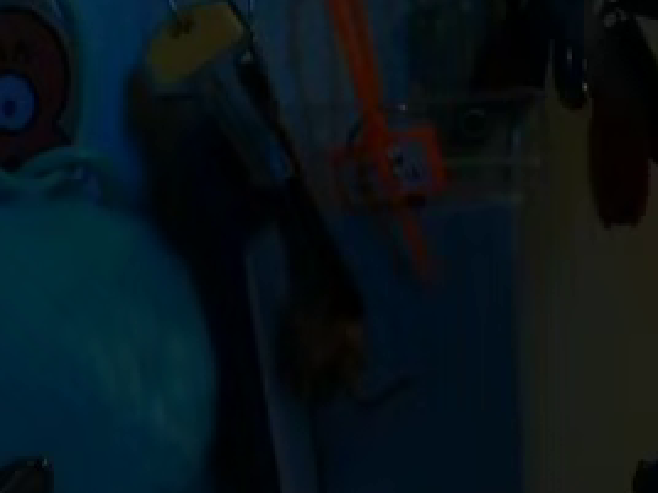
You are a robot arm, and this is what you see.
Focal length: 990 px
Operator: Give the depth of the spot at column 602, row 13 relative to the camera. [metres] Round it.
Robot: From the lens, the spot at column 602, row 13 is about 0.30 m away.
Operator: Where along the depth axis is the spot at column 214, row 111, counting from the camera (metres)? Round it.
Robot: The depth at the spot at column 214, row 111 is 0.17 m.
Operator: Hey, which is nearer the camera, the spot at column 222, row 62 or the spot at column 74, row 224?
Robot: Comparing how far the spot at column 222, row 62 and the spot at column 74, row 224 are from the camera, the nearer is the spot at column 74, row 224.
Operator: I want to know how far the spot at column 315, row 305 is from the camera. [metres] Round it.
Robot: The range from the camera to the spot at column 315, row 305 is 0.19 m.
Operator: What is the distance between the camera and the spot at column 320, row 202 (metres)? Round it.
Robot: The distance from the camera to the spot at column 320, row 202 comes out to 0.22 m.
Operator: Let me check the distance from the spot at column 222, row 62 to the spot at column 320, row 202. [metres] Round it.
Robot: Taking depth into account, the spot at column 222, row 62 and the spot at column 320, row 202 are 0.05 m apart.
Operator: how far away is the spot at column 457, row 342 from the camera in this shot
[metres] Round it.
Robot: The depth of the spot at column 457, row 342 is 0.23 m.
